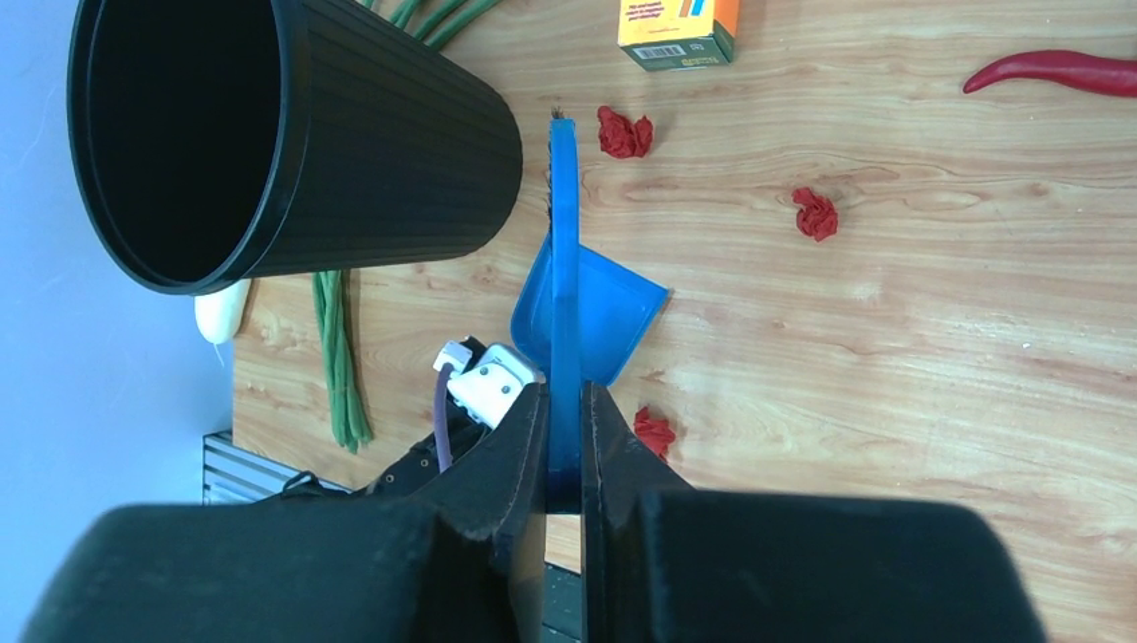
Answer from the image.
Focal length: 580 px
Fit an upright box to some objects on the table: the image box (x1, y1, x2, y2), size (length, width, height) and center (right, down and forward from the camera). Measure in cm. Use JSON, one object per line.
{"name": "crumpled red paper", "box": [792, 188, 838, 242], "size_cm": [4.1, 2.5, 2.1], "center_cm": [18.0, -7.9, 42.3]}
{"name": "crumpled red paper", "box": [597, 106, 654, 159], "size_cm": [5.2, 3.6, 3.0], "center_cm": [4.7, -15.5, 48.0]}

